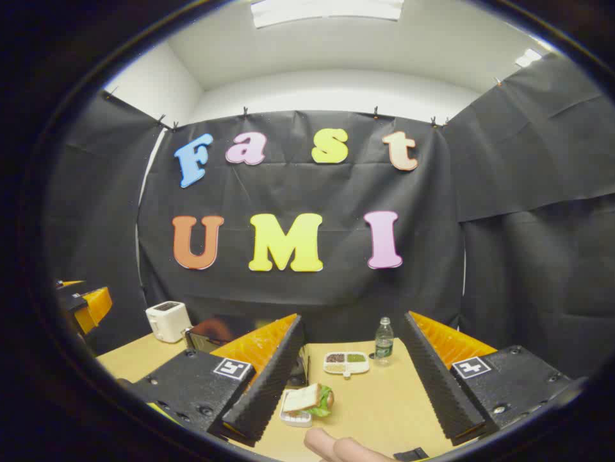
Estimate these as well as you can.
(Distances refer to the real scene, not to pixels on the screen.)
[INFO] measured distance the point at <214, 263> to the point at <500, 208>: 141 centimeters
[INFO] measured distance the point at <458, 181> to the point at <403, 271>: 66 centimeters
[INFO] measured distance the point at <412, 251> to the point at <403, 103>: 122 centimeters
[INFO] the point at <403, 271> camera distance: 95 centimeters
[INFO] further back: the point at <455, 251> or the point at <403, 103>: the point at <403, 103>
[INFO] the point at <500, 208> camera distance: 60 centimeters
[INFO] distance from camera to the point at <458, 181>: 90 centimeters
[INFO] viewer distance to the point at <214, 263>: 100 centimeters
